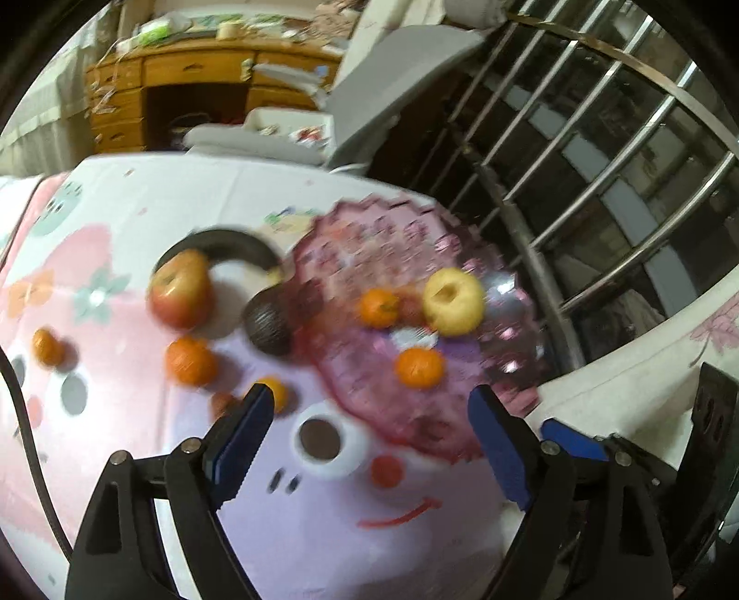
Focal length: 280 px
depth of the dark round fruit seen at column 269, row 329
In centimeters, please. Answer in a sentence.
It's roughly 20.4 centimetres from the lens.
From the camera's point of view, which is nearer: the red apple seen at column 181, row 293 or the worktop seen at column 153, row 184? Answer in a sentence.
The red apple is closest.
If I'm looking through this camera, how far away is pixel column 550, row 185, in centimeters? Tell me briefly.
35.8 centimetres.
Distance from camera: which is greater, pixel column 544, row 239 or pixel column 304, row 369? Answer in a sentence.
Pixel column 544, row 239 is more distant.
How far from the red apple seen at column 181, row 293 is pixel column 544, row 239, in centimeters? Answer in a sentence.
My estimate is 46.5 centimetres.
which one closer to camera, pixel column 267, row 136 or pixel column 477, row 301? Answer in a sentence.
Pretty sure it's pixel column 477, row 301.
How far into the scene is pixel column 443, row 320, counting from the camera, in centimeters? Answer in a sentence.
That's 27.5 centimetres.
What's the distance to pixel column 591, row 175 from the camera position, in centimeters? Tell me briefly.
Roughly 28.3 centimetres from the viewpoint.
